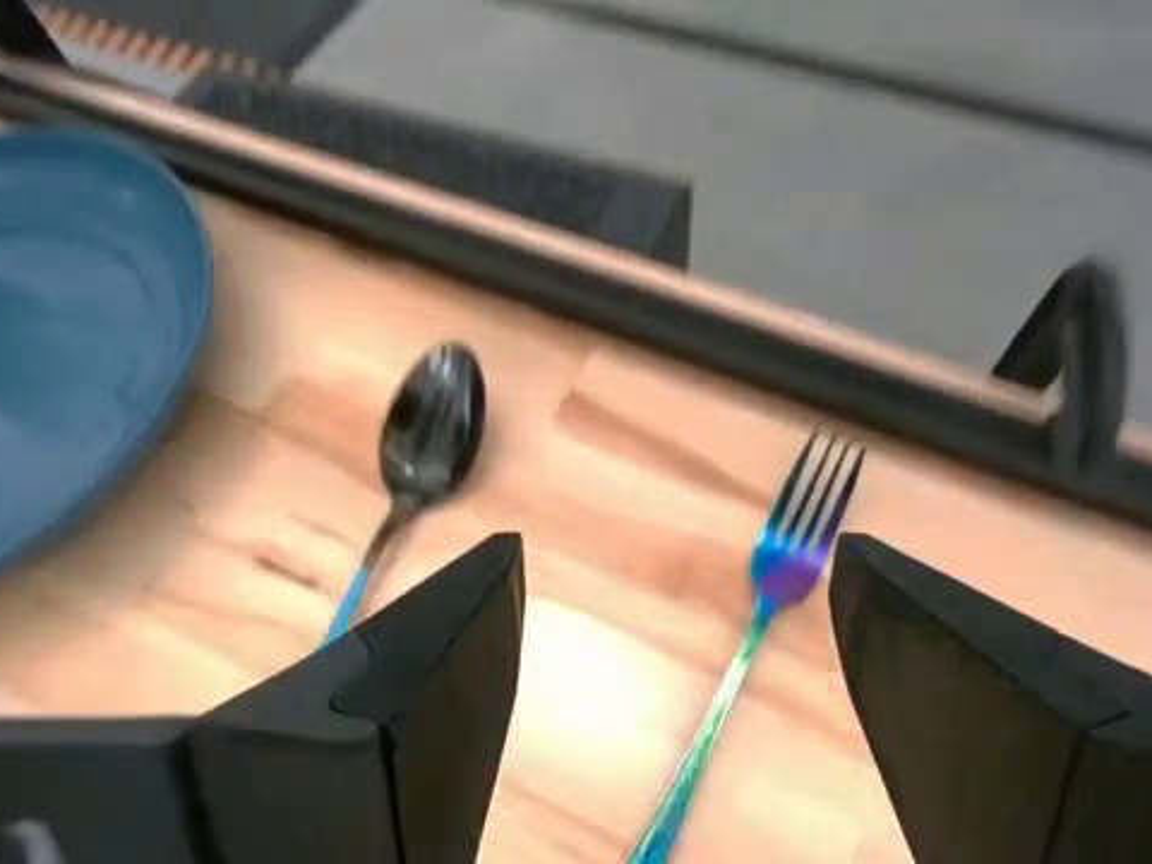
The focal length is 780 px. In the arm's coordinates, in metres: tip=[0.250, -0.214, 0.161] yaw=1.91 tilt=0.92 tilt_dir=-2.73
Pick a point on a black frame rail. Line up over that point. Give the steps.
Black frame rail: at (622, 286)
Spot straight below the gripper: (684, 770)
Error right in the image ≈ -0.017 m
Error up in the image ≈ 0.189 m
Image right, in the arm's axes = (cos(yaw), sin(yaw)) = (cos(1.91), sin(1.91)) = (-0.333, 0.943)
Image up, in the arm's axes = (-sin(yaw), cos(yaw)) = (-0.943, -0.333)
Move = error right × image right + error up × image up = -0.017 × (-0.333, 0.943) + 0.189 × (-0.943, -0.333) = (-0.173, -0.079) m
Target = tip + move = (0.250, -0.214) + (-0.173, -0.079) = (0.077, -0.293) m
Length of the move = √((-0.173)² + (-0.079)²) = 0.190 m
Lined up before moving (within 0.02 m)? 0.190 ≥ 0.02, so no
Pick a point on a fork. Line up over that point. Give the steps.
Fork: at (781, 589)
Spot straight below the gripper: (684, 770)
Error right in the image ≈ 0.037 m
Error up in the image ≈ 0.060 m
Image right, in the arm's axes = (cos(yaw), sin(yaw)) = (cos(1.91), sin(1.91)) = (-0.333, 0.943)
Image up, in the arm's axes = (-sin(yaw), cos(yaw)) = (-0.943, -0.333)
Move = error right × image right + error up × image up = 0.037 × (-0.333, 0.943) + 0.060 × (-0.943, -0.333) = (-0.069, 0.015) m
Target = tip + move = (0.250, -0.214) + (-0.069, 0.015) = (0.181, -0.199) m
Length of the move = √((-0.069)² + 0.015²) = 0.071 m
Lined up before moving (within 0.02 m)? 0.071 ≥ 0.02, so no
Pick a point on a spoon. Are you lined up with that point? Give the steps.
Spoon: at (416, 445)
Spot straight below the gripper: (684, 770)
Error right in the image ≈ -0.097 m
Error up in the image ≈ 0.114 m
Image right, in the arm's axes = (cos(yaw), sin(yaw)) = (cos(1.91), sin(1.91)) = (-0.333, 0.943)
Image up, in the arm's axes = (-sin(yaw), cos(yaw)) = (-0.943, -0.333)
Move = error right × image right + error up × image up = -0.097 × (-0.333, 0.943) + 0.114 × (-0.943, -0.333) = (-0.075, -0.129) m
Target = tip + move = (0.250, -0.214) + (-0.075, -0.129) = (0.175, -0.343) m
Length of the move = √((-0.075)² + (-0.129)²) = 0.149 m
Lined up (within 0.02 m)? 0.149 ≥ 0.02, so no
